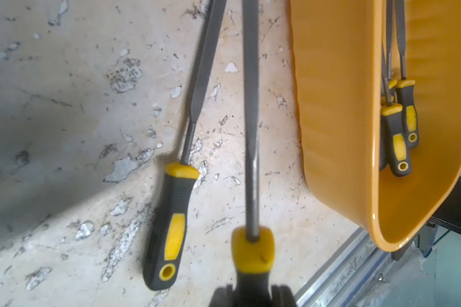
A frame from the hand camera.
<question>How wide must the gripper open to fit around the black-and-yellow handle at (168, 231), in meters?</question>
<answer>around 0.017 m</answer>
